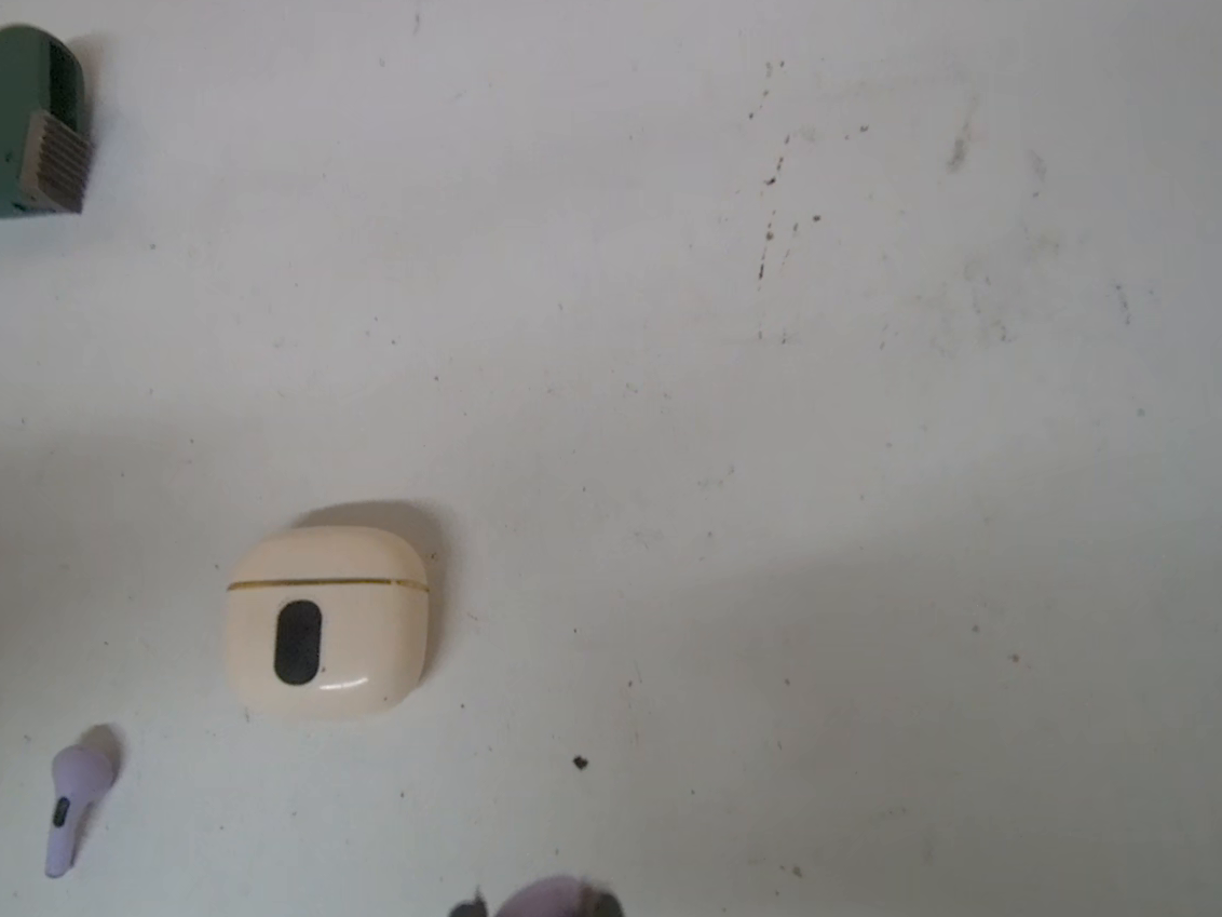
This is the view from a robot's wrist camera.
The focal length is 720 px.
From the image, the width of the cream case at column 328, row 597 is estimated at 5 cm.
The distance of the cream case at column 328, row 597 from the lilac earbud at column 84, row 773 is about 9 cm.
